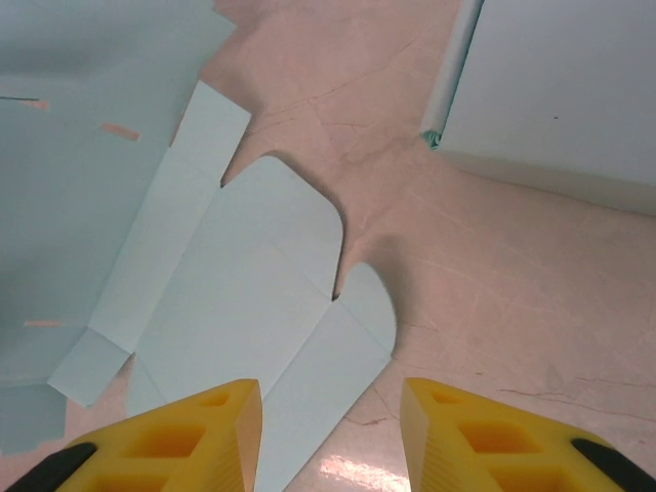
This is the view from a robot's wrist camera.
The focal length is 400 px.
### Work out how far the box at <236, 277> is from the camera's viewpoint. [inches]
9.3 inches

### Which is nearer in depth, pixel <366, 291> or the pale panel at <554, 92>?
The pale panel at <554, 92>

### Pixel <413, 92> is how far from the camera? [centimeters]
18.2 centimeters

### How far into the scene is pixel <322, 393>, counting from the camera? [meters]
0.202 meters

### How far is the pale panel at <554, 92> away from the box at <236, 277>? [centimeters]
18.0 centimeters

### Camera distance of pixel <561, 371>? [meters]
0.147 meters

